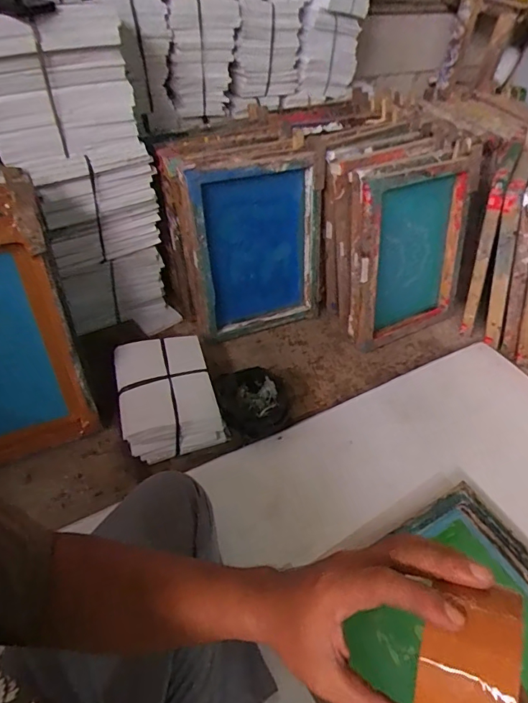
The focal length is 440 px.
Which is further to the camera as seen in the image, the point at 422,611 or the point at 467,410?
the point at 467,410

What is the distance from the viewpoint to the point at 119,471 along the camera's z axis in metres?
0.889

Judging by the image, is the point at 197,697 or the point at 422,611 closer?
the point at 422,611

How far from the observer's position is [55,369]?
0.889 metres

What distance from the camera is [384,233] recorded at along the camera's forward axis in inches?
43.53

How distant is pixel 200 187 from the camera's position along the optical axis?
3.164ft

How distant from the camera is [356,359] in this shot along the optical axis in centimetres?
118.4

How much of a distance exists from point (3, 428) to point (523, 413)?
1123mm

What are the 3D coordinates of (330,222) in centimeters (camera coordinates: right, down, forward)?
(17.2, -33.7, 115.6)

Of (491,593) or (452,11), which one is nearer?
(491,593)

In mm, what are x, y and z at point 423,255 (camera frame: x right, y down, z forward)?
(434, -262, 1210)

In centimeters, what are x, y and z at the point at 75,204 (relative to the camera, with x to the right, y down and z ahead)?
(-40.0, -31.3, 94.0)

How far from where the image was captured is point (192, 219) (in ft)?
3.326

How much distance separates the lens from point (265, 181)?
1.043m

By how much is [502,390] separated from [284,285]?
60.4 centimetres

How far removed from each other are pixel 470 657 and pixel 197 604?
0.210 meters

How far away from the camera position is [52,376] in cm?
89.3

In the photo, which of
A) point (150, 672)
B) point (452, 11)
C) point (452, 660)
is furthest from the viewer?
point (452, 11)

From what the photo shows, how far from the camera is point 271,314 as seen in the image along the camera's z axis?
1.232m

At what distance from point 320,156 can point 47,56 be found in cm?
58.4

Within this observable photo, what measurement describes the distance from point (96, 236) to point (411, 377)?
32.11 inches

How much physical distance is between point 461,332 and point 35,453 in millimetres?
1125

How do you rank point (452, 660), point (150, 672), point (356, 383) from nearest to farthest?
point (452, 660)
point (150, 672)
point (356, 383)
